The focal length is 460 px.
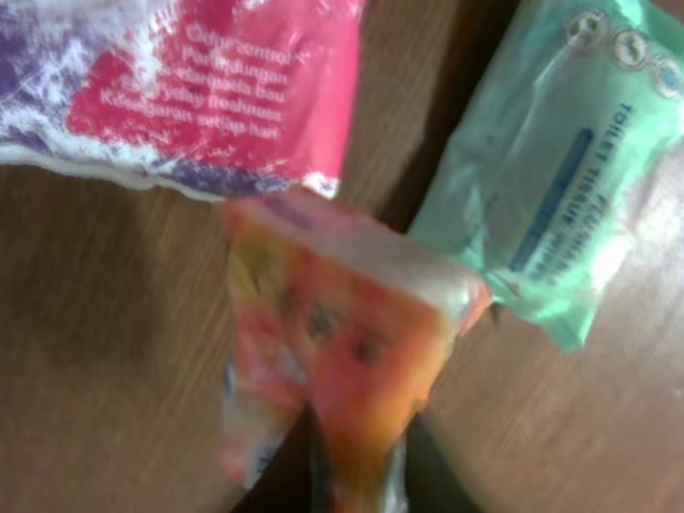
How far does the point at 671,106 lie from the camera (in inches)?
5.38

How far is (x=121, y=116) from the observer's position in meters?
0.101

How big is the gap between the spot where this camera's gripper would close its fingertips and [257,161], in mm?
63

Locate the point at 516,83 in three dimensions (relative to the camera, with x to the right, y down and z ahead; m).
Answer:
(0.056, -0.056, 0.147)

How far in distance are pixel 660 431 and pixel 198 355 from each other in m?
0.231

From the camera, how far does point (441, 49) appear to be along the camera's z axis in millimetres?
165

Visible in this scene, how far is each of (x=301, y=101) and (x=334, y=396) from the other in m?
0.066

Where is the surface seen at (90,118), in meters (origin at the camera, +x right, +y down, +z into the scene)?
(-0.054, -0.030, 0.100)

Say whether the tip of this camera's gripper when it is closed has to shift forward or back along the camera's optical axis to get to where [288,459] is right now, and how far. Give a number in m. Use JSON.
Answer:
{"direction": "back", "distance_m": 0.027}

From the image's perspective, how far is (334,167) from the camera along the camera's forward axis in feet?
0.386

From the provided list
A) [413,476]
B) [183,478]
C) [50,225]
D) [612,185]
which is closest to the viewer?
[413,476]

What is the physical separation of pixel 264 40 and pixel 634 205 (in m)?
0.122

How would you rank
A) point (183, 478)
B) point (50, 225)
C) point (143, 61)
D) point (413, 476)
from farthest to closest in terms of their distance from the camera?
point (183, 478) → point (50, 225) → point (143, 61) → point (413, 476)

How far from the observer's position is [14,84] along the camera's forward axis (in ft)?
0.316

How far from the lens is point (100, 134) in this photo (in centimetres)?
10.2

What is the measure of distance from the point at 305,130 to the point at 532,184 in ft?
0.260

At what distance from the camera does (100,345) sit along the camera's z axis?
171mm

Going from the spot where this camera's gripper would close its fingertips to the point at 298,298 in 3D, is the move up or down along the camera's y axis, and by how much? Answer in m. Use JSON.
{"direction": "up", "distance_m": 0.027}

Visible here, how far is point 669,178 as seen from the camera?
0.643 feet

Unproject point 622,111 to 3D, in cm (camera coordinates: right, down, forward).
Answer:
(8.4, -4.3, 13.5)

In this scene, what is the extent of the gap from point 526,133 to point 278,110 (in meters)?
0.084

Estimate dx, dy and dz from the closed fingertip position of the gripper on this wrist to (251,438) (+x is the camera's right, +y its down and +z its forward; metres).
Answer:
(-0.022, 0.007, 0.010)

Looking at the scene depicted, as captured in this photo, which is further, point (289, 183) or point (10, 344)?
point (10, 344)

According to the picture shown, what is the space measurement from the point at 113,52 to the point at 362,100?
0.089 metres

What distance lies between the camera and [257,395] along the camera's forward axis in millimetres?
99

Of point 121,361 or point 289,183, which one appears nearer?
point 289,183

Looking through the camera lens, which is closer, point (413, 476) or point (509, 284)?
point (413, 476)
